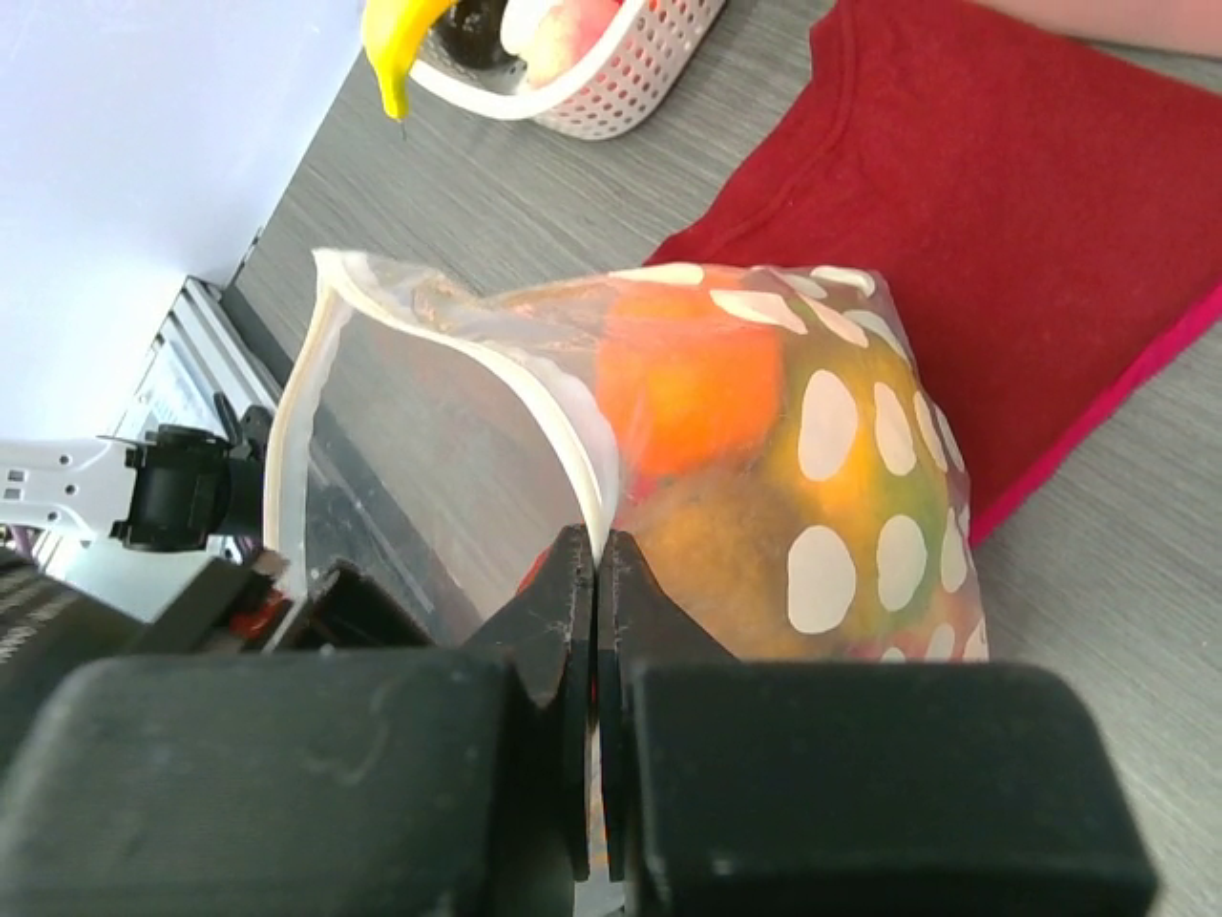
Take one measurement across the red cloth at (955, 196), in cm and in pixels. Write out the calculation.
Physical span ~ 21.5 cm
Opposite edges: (816, 76), (1156, 370)
Apparent span = sqrt((1156 - 816)**2 + (370 - 76)**2) = 449 px
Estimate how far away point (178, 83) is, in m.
0.651
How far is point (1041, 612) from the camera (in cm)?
32.6
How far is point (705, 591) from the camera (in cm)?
16.4
